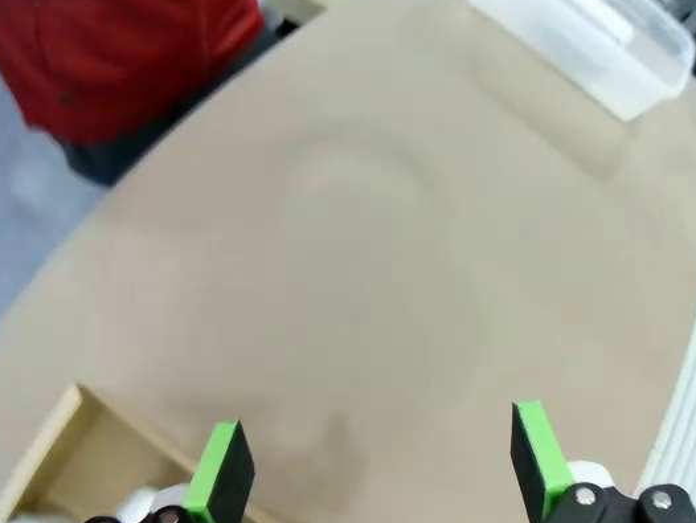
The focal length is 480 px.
> Compute the depth of the point at (467, 231) in camera coordinates. (Unit: cm) No need to be exact. Don't use digits.
forty-seven centimetres
> What distance is the point at (522, 121) from the camera at, in cm? No need to be exact. Don't use digits.
fifty-three centimetres
> Estimate how far from the lens the point at (101, 246) is. (Unit: cm) No need to be exact. Don't use digits.
forty centimetres
> Estimate the distance from the camera to the point at (126, 69). (Unit: cm) No need to be exact. Don't use digits.
fifty-one centimetres
> Report the depth value at the point at (323, 425). (Unit: cm) No need to be exact. Don't use digits.
thirty-eight centimetres
> Work out how far the point at (155, 76) is from the camera's viewpoint. (Unit: cm) No need to be exact. Don't use digits.
fifty-five centimetres
> Distance of the point at (559, 58) from the lens, in cm? No need to be exact. Don't use digits.
fifty-six centimetres
